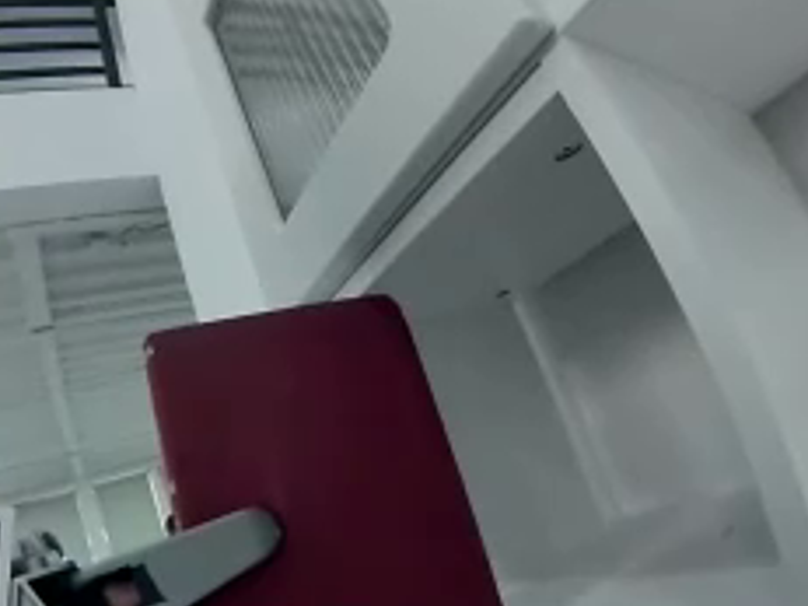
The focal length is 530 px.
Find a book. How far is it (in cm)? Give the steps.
Pixel: (313, 464)
Edges: (171, 511), (458, 463)
Size in pixels = √((458 − 171)² + (511 − 463)²) = 291 px
Real size ≈ 16.1 cm
Depth = focal length × real size / size in pixels = 530 × 16.1 / 291 = 29.3 cm
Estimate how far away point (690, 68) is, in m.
0.22
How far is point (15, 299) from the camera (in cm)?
219.9
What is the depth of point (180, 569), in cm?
22.2
